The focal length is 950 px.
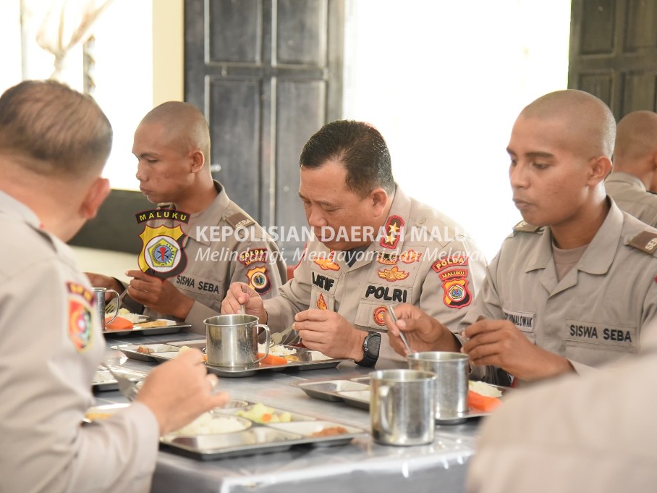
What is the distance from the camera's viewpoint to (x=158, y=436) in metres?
1.60

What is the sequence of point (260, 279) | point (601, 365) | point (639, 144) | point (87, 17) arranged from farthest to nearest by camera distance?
1. point (87, 17)
2. point (639, 144)
3. point (260, 279)
4. point (601, 365)

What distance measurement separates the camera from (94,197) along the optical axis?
1.68 meters

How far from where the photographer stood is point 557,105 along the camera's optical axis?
2585 millimetres

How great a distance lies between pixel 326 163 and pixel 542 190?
725mm

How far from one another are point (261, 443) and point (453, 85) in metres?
8.45

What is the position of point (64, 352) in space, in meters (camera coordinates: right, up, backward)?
(-0.40, -0.16, -1.44)

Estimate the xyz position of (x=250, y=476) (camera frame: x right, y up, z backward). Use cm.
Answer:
(-13, -39, -163)

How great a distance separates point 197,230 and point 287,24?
3166 mm

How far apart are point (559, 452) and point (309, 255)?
2.62m

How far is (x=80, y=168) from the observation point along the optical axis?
1.61m

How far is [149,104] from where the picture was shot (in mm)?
9656

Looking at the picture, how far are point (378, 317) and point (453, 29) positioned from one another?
7273 millimetres

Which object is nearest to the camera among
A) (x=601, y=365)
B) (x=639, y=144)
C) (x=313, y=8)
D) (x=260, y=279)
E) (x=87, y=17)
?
(x=601, y=365)

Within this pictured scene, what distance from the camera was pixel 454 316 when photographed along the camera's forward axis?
9.44ft

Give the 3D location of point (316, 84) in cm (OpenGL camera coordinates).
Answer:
(-8, 113, -668)

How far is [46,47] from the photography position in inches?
367

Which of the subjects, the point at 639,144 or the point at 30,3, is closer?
the point at 639,144

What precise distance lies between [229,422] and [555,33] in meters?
8.09

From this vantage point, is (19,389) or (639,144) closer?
(19,389)

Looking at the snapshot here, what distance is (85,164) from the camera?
1615 millimetres

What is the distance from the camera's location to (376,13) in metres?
9.66

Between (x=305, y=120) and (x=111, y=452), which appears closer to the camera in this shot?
(x=111, y=452)
